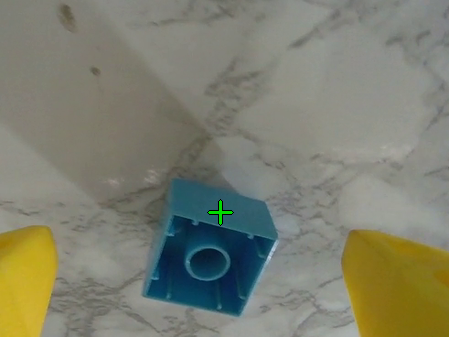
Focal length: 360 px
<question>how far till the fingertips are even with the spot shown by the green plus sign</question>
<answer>0.010 metres</answer>
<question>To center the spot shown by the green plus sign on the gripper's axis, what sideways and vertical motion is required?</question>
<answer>right: 0.006 metres and up: 0.004 metres</answer>
